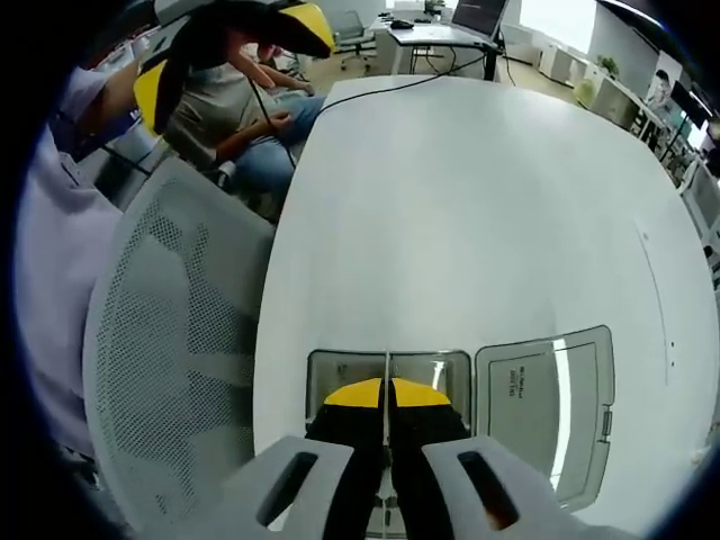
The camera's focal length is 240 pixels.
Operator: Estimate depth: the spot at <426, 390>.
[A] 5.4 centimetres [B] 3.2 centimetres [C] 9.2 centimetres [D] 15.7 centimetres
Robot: C
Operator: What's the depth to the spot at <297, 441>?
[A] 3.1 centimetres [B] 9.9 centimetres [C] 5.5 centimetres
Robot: C
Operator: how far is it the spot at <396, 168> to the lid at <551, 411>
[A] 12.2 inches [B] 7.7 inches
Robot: A
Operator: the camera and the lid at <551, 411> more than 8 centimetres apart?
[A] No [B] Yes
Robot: B
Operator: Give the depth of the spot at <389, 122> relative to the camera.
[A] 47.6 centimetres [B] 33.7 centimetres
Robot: B
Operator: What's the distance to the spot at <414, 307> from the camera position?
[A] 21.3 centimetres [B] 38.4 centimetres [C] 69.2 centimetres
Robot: A
